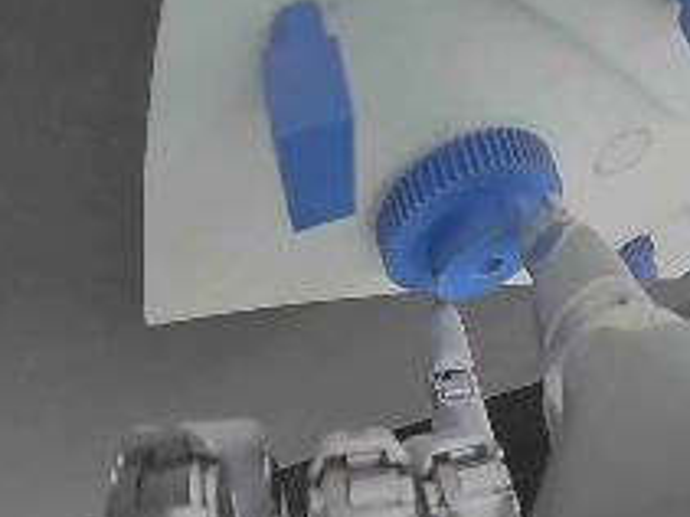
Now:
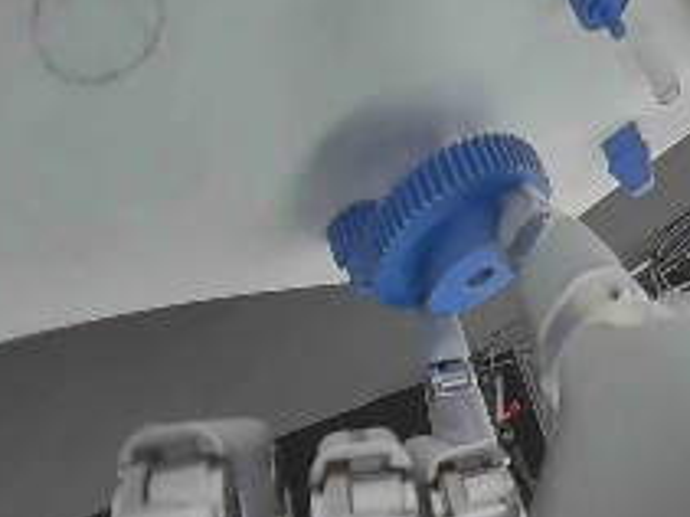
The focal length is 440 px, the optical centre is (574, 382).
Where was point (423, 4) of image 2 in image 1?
out of view
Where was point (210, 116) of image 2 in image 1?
[622, 184]
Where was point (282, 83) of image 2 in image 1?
[653, 173]
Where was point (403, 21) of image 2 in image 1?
out of view
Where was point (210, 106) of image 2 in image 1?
[625, 180]
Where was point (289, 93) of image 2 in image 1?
[652, 177]
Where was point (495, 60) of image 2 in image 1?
out of view
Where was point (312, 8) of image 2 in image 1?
[680, 146]
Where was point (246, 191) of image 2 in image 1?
[606, 219]
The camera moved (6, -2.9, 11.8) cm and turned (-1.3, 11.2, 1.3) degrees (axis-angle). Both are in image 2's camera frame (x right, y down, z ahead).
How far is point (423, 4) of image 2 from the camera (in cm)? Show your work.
Match in image 1: out of view, so can't triangulate
Depth ≈ 8.1 cm
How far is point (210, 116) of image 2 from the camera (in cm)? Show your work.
Match in image 1: (622, 184)
Lens distortion: too large to triangulate
Depth ≈ 6.8 cm
